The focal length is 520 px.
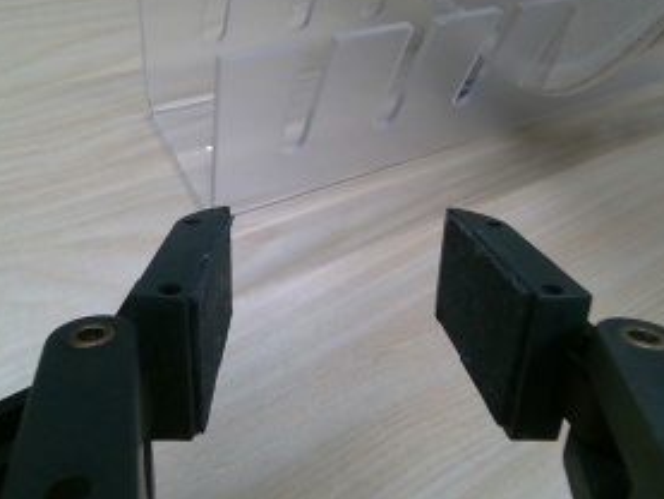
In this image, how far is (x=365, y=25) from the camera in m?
0.24

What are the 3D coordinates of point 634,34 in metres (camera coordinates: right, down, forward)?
(0.094, -0.067, 0.167)

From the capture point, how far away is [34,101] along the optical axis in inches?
8.01

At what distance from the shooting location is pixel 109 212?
7.10 inches

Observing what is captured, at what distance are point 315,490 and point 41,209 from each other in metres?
0.13

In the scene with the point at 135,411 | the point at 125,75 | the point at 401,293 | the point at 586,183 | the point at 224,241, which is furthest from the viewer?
the point at 586,183

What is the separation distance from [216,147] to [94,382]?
10.5cm

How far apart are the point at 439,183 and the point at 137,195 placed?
0.12 metres

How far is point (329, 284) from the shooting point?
18.2cm

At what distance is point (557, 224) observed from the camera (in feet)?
0.74

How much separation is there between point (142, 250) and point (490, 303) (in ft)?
0.41

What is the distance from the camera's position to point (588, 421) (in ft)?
0.24

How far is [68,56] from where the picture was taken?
0.736ft

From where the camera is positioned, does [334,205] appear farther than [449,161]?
No

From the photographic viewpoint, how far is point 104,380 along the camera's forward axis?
6.3 cm

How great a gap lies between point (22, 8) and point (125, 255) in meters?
0.15

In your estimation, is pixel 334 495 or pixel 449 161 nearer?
pixel 334 495

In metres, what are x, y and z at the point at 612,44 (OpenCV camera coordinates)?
(0.093, -0.068, 0.178)

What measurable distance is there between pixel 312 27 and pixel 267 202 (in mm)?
85

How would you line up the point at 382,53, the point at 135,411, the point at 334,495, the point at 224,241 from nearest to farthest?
the point at 135,411
the point at 224,241
the point at 334,495
the point at 382,53

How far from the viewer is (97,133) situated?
0.659ft

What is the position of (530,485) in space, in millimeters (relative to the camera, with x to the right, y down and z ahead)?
(58, 70, 156)

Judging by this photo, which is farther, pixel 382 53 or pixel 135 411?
pixel 382 53
